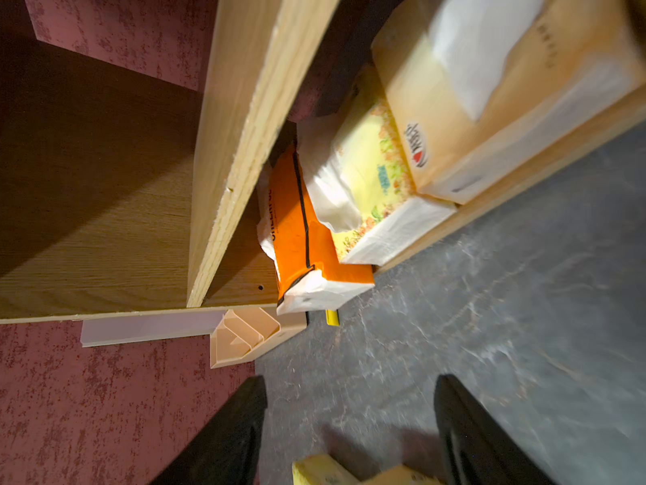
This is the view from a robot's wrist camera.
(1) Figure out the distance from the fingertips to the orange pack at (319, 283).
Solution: It measures 14.0 cm.
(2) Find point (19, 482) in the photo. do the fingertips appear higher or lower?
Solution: The fingertips are higher in the photo.
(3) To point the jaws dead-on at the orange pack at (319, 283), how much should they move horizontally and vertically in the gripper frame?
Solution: Shift 2.4 cm to the left and 4.9 cm down.
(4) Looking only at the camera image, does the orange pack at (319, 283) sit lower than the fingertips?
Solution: No.
